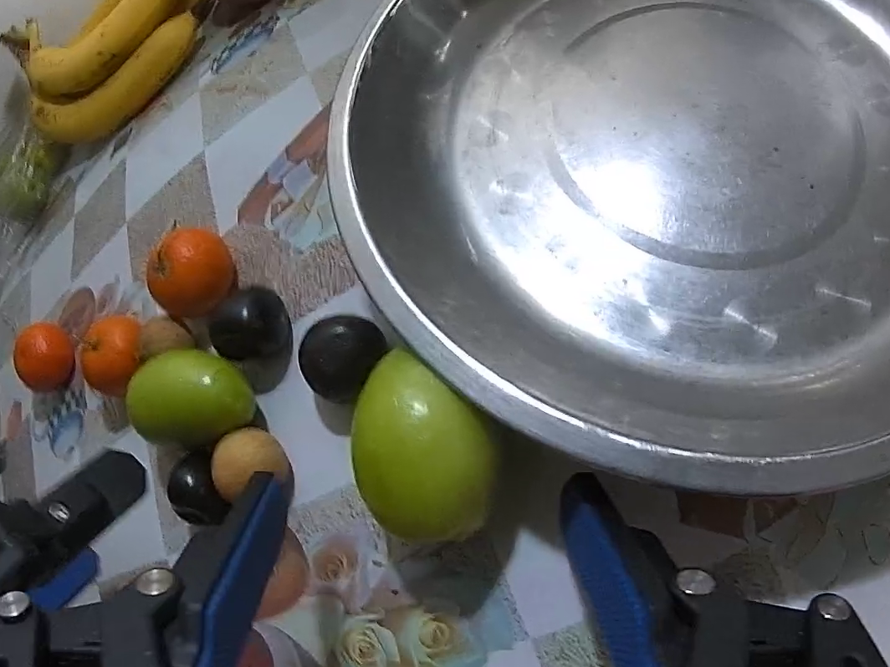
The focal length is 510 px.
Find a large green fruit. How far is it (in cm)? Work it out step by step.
Pixel: (423, 451)
Opposite edges: (356, 405), (486, 517)
Apparent size = √((486 − 356)² + (517 − 405)²) = 172 px
True size ≈ 4.1 cm
Depth = focal length × true size / apparent size = 510 × 4.1 / 172 = 12.2 cm
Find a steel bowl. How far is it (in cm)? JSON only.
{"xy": [679, 168], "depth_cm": 13.5}
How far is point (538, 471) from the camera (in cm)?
13.2
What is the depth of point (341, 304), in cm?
17.4
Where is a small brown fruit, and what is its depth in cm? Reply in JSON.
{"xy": [247, 451], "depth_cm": 15.3}
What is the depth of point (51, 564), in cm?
9.5
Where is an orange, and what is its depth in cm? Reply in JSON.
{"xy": [191, 270], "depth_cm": 17.9}
